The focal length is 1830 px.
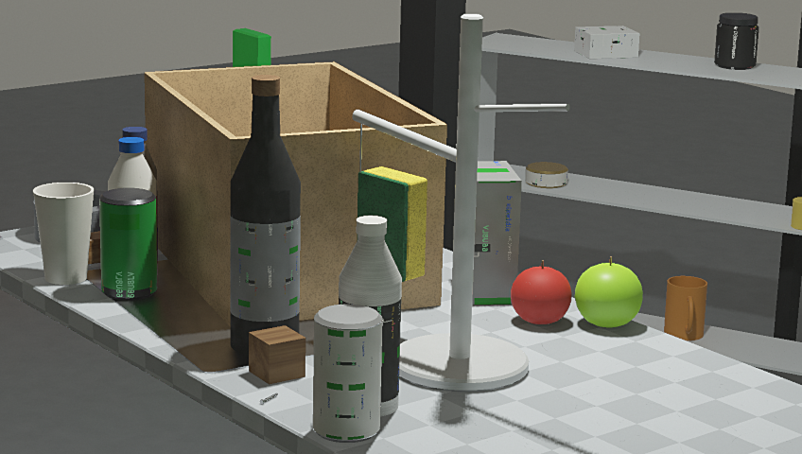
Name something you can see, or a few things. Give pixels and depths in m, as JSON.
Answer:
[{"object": "bottle", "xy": [264, 225], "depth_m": 1.952}, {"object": "can", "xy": [347, 373], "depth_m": 1.749}]

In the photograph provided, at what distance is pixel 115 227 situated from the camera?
7.005ft

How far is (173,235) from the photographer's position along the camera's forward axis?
2.29 meters

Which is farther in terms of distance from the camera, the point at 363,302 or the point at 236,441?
the point at 236,441

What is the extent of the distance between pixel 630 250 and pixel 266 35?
168.6 centimetres

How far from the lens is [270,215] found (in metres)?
1.95

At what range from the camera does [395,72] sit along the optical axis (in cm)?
747.5

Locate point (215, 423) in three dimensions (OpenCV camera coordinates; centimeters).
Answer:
(-39.3, 41.5, 386.9)

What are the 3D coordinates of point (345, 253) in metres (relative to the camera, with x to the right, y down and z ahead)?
(-0.064, 0.030, 2.109)

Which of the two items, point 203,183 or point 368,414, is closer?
point 368,414

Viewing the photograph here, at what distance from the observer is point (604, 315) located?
82.10 inches

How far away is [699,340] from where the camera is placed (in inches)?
142.23

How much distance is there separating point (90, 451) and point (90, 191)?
1.61 meters

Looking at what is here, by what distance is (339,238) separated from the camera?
210.1 centimetres

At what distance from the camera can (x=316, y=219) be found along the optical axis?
6.836ft

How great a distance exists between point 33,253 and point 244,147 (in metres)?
0.44

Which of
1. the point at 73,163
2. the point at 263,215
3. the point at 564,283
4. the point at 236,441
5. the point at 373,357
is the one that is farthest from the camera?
the point at 73,163

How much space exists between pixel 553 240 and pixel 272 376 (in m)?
3.36
